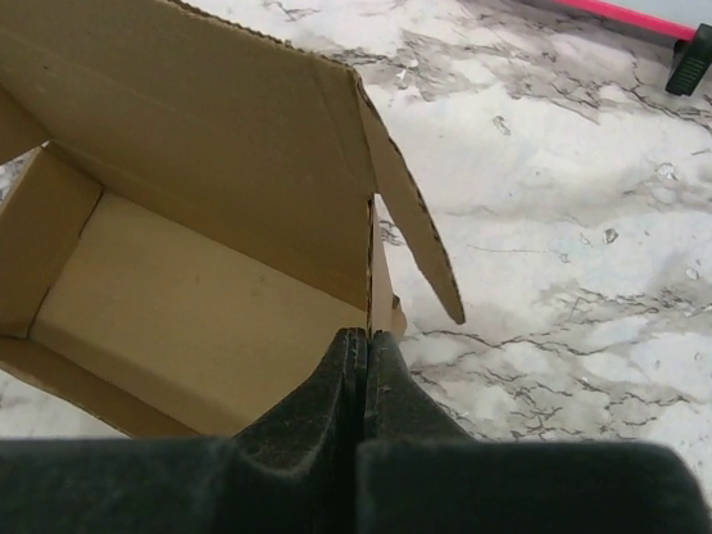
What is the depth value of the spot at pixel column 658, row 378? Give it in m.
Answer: 0.244
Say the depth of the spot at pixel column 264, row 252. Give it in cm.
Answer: 25.9
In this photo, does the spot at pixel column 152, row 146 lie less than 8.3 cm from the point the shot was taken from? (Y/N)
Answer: N.
